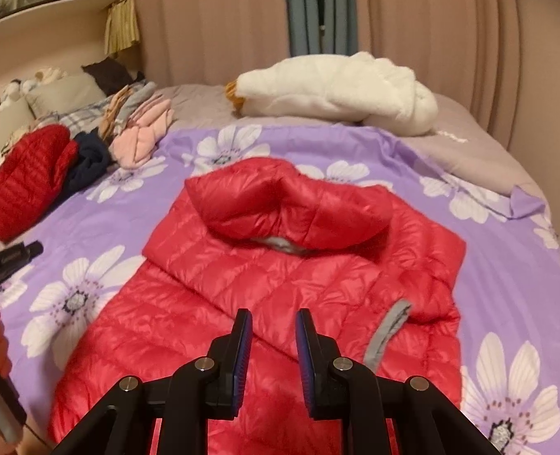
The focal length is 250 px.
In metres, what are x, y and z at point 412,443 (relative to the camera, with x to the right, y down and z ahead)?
(0.036, 0.057, 0.042)

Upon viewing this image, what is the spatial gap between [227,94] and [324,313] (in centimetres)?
68.4

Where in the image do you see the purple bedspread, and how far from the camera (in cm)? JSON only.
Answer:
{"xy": [436, 205], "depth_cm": 40.0}

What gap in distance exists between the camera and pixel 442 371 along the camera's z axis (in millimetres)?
163

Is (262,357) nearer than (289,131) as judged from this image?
Yes

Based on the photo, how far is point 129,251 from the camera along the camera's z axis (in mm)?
359

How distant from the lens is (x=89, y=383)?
0.164m

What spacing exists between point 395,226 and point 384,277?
0.319 ft

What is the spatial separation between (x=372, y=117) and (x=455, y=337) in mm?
498

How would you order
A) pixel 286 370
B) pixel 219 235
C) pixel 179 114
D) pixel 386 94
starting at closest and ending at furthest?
pixel 286 370 < pixel 219 235 < pixel 386 94 < pixel 179 114

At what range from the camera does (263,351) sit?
20.5 centimetres

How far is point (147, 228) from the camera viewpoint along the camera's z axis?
404mm

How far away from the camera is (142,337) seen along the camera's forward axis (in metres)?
0.216

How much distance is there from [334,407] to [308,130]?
0.566m

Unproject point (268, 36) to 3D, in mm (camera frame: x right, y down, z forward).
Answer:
(-58, -1015, 1059)

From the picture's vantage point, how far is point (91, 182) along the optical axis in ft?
1.947

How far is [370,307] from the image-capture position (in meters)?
0.202

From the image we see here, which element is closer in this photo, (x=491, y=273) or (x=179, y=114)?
(x=491, y=273)
